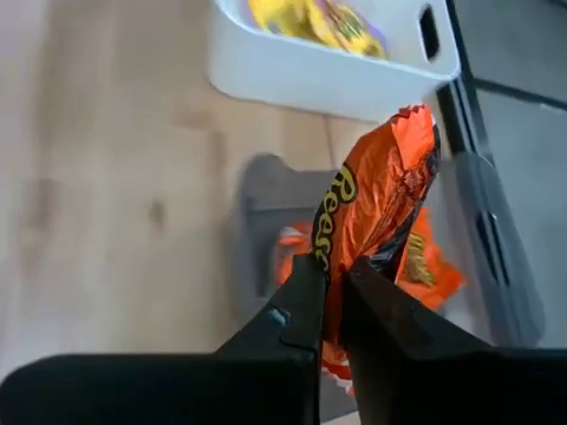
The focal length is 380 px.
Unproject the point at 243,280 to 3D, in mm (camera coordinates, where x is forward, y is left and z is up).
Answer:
(261, 26, -46)

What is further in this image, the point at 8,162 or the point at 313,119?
the point at 313,119

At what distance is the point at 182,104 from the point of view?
295mm

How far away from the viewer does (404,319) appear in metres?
0.068

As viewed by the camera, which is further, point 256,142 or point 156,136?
point 256,142

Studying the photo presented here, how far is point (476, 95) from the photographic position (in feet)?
5.758

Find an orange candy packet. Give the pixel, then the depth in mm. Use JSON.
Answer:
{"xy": [380, 190], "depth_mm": 96}

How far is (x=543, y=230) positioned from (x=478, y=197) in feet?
5.460

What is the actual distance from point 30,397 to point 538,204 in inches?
78.50

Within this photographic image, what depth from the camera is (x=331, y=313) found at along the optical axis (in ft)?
0.309

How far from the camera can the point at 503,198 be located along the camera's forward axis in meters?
0.272

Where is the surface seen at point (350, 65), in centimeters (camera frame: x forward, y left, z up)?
(26.9, -4.7, 10.4)

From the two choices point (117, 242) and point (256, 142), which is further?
point (256, 142)

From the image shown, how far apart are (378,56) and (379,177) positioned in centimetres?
30.2

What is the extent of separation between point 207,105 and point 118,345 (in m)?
0.181

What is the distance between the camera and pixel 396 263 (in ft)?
0.350

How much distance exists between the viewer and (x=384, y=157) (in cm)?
9.6

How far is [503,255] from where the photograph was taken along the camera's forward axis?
273mm
